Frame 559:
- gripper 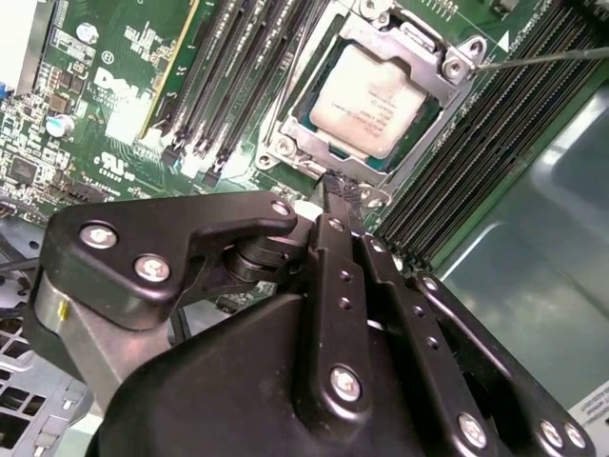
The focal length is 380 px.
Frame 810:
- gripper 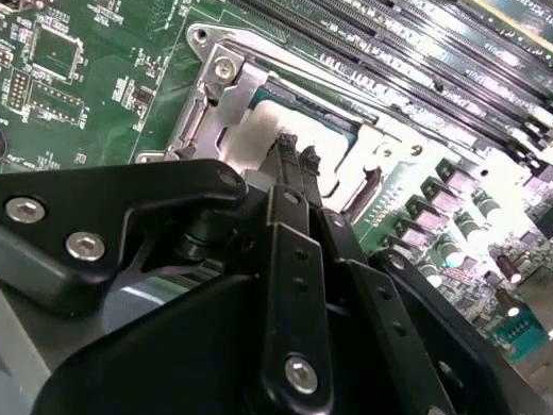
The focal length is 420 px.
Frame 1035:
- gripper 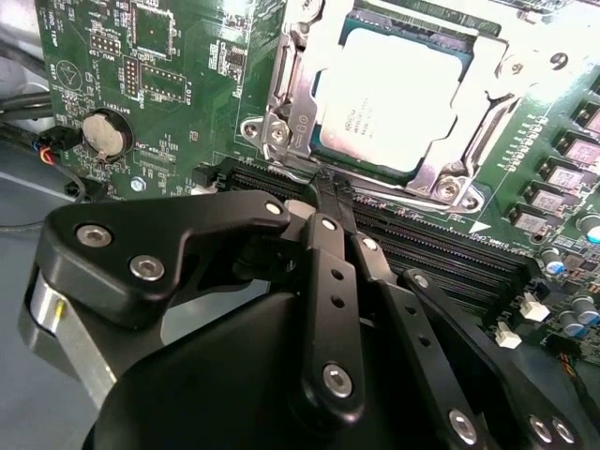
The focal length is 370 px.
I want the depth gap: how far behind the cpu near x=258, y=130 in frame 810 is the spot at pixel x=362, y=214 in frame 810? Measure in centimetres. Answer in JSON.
{"estimate_cm": 3.1}

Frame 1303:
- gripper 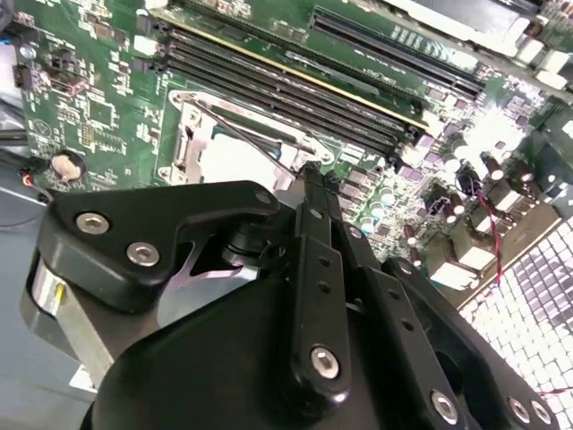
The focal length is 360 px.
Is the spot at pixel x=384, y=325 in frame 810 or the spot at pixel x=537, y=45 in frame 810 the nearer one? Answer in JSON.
{"estimate": "spot at pixel x=384, y=325 in frame 810"}

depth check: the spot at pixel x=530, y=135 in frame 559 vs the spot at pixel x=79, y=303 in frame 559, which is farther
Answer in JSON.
{"estimate": "spot at pixel x=530, y=135 in frame 559"}

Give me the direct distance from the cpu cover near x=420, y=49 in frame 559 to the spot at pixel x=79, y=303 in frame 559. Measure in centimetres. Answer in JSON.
{"estimate_cm": 15.2}

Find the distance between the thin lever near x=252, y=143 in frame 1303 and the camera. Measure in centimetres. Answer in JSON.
{"estimate_cm": 20.8}

